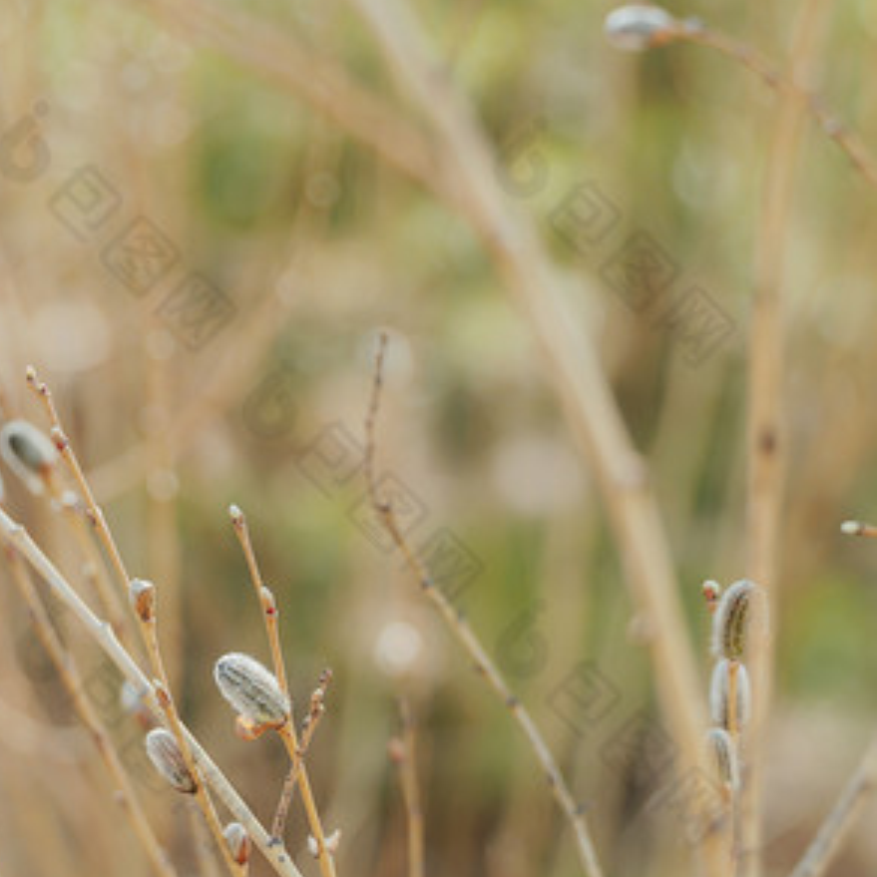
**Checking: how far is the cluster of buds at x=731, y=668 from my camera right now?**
Around 535 mm

